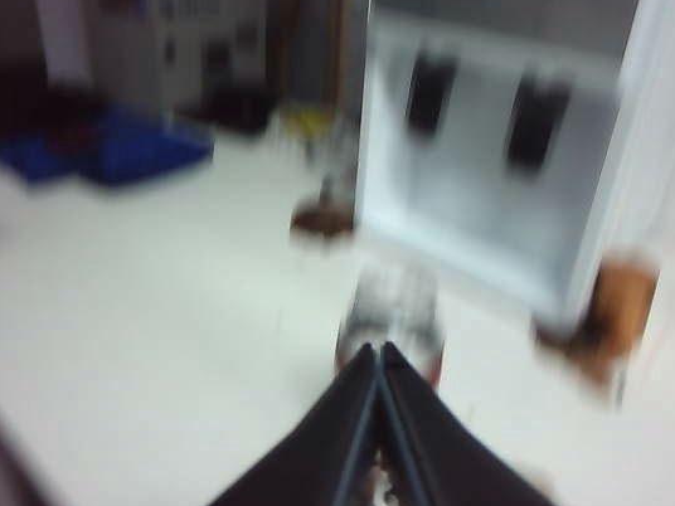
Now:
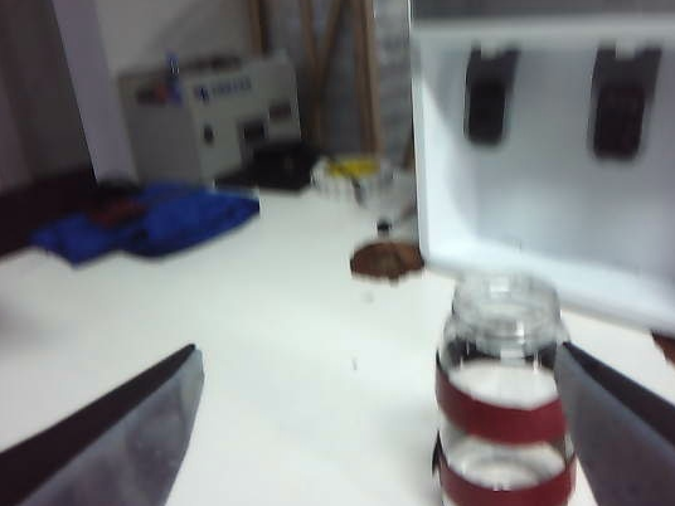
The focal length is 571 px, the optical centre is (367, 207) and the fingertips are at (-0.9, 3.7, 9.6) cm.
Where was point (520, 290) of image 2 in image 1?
[410, 280]
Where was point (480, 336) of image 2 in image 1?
[374, 312]
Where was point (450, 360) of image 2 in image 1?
[348, 331]
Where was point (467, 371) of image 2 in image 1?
[361, 339]
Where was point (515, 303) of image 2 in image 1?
[405, 289]
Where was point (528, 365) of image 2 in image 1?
[408, 339]
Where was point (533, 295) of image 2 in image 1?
[419, 285]
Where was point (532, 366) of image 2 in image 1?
[410, 340]
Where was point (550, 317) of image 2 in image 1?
[428, 306]
